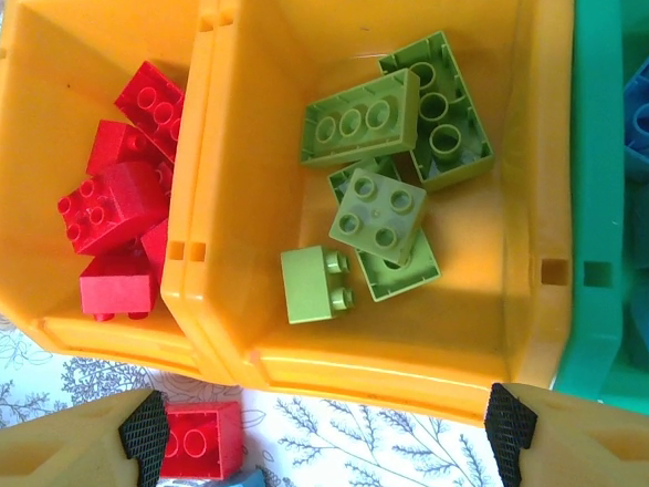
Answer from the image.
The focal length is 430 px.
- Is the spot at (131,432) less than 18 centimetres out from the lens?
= Yes
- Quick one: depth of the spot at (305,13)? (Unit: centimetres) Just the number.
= 19.0
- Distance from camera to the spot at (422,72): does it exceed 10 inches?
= No
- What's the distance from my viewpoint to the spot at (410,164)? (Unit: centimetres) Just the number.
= 19.3
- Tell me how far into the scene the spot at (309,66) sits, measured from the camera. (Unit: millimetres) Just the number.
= 222
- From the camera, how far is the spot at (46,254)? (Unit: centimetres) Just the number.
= 21.9
